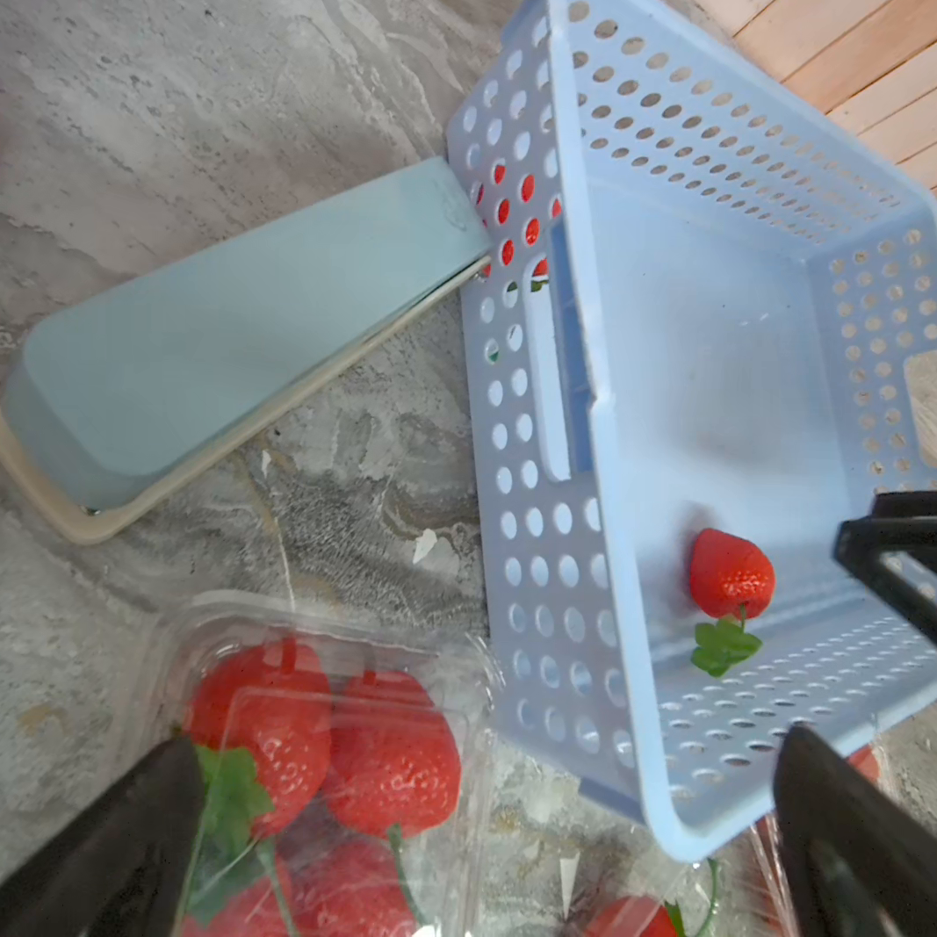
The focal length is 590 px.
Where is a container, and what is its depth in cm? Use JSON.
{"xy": [719, 349], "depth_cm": 34.0}
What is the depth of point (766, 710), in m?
0.23
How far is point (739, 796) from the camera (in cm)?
16.6
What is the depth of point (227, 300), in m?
0.13
